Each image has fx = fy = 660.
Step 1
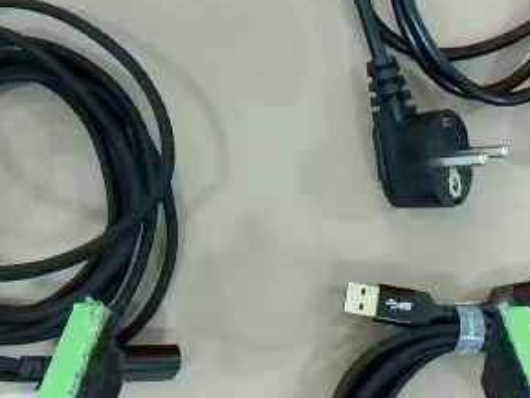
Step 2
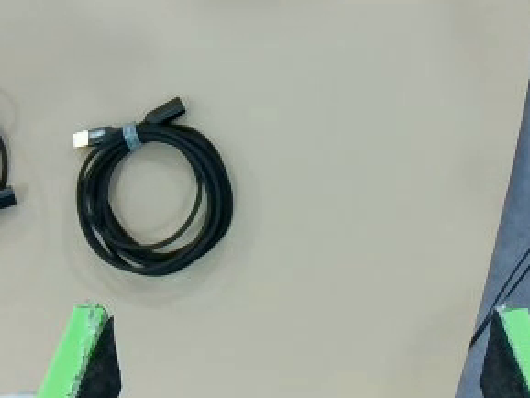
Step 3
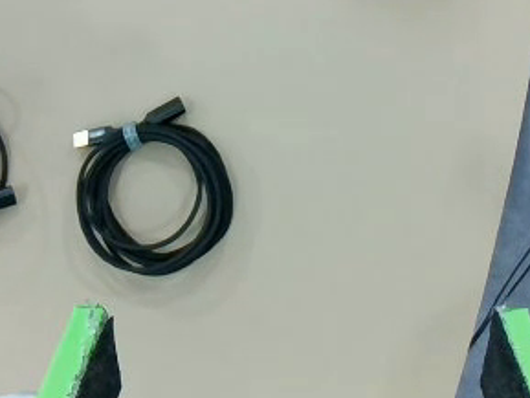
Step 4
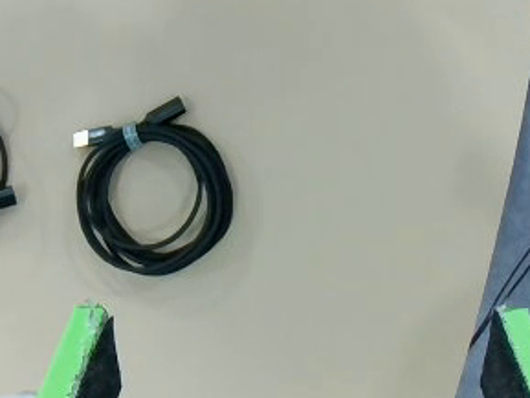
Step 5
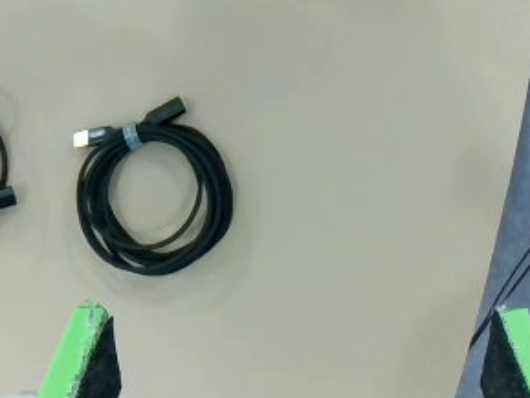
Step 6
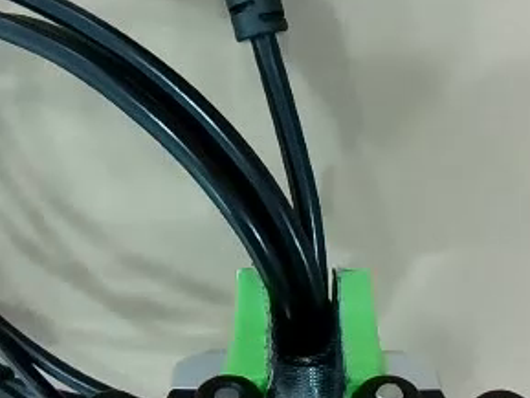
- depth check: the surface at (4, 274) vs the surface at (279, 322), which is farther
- the surface at (4, 274)
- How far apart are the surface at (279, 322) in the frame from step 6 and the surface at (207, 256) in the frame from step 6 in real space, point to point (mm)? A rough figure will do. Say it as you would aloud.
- fifty-eight millimetres
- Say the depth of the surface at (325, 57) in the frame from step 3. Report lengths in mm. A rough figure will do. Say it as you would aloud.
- five hundred forty-nine millimetres
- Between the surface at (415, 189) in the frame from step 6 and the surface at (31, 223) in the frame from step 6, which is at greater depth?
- the surface at (31, 223) in the frame from step 6
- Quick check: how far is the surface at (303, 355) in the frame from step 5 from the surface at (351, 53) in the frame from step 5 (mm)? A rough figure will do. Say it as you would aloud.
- two hundred fifty millimetres
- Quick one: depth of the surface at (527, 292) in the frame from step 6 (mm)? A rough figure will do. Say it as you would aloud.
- one hundred seventy-six millimetres
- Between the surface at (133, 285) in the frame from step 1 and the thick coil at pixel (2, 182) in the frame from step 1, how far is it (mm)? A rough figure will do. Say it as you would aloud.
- sixty-four millimetres
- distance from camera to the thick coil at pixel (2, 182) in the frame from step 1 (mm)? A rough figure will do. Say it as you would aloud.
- two hundred forty-one millimetres
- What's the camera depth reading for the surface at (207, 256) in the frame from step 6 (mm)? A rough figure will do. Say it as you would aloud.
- one hundred ninety-eight millimetres
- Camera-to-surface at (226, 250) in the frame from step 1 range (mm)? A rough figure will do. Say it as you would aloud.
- two hundred fifty-four millimetres
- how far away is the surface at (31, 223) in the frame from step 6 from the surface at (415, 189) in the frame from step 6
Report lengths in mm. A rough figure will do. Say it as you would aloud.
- one hundred twenty-four millimetres
